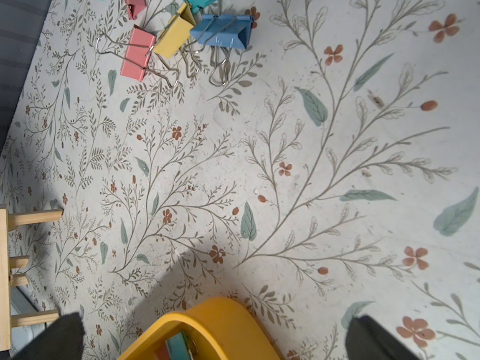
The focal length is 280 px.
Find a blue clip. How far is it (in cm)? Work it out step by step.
Location: (225, 31)
Edges: (194, 27), (250, 33)
Size in pixels = √((250 − 194)² + (33 − 27)²) = 56 px
Actual size ≈ 5.2 cm
Distance from the camera = focal length × actual size ÷ size in pixels = 280 × 5.2 ÷ 56 = 26.0 cm
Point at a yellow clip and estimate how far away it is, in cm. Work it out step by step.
Location: (175, 34)
Edges: (161, 55), (191, 11)
Size in pixels = √((191 − 161)² + (55 − 11)²) = 53 px
Actual size ≈ 5.1 cm
Distance from the camera = focal length × actual size ÷ size in pixels = 280 × 5.1 ÷ 53 = 26.9 cm
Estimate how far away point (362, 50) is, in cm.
19.4
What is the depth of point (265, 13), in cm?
23.5
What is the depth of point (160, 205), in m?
0.33
